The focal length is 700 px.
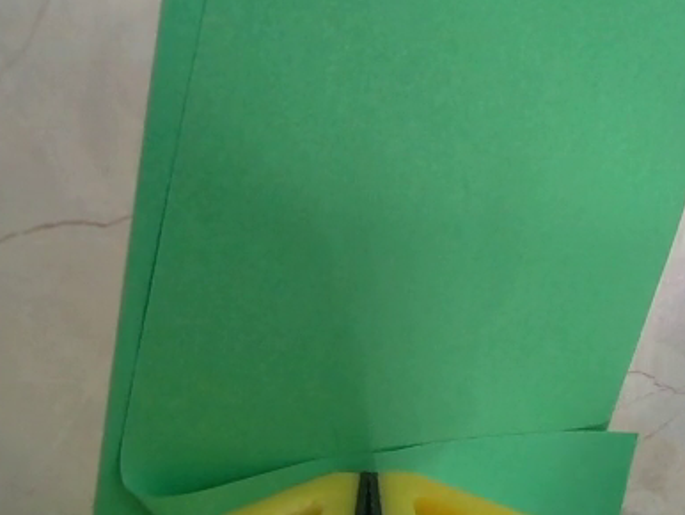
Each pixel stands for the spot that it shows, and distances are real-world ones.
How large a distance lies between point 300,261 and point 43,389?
0.028 metres

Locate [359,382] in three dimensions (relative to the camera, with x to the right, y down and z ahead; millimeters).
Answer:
(2, 16, 88)

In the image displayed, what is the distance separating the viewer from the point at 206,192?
6.6 cm

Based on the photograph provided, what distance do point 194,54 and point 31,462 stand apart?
40mm

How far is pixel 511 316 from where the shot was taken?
0.103 m

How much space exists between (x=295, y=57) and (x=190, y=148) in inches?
0.54

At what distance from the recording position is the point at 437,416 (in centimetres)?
10.0

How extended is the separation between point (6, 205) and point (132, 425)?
0.026m

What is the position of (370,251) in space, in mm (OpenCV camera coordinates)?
(3, -1, 82)

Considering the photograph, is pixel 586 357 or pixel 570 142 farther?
pixel 586 357

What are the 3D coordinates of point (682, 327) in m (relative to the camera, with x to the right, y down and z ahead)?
(0.069, 0.014, 0.140)

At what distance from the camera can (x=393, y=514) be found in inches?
3.00

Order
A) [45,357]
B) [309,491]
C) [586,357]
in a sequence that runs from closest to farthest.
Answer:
1. [45,357]
2. [309,491]
3. [586,357]

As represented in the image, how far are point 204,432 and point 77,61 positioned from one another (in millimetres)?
41

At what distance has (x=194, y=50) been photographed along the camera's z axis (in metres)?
0.061

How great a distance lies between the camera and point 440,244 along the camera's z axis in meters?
0.089

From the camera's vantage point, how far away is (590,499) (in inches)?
5.38

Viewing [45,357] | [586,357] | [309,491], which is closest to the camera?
[45,357]

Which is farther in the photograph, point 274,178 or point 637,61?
point 637,61

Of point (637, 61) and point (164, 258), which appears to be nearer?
point (164, 258)

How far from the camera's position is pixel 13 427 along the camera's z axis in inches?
2.44

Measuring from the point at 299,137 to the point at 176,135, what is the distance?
1.3cm

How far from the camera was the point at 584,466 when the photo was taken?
131 mm
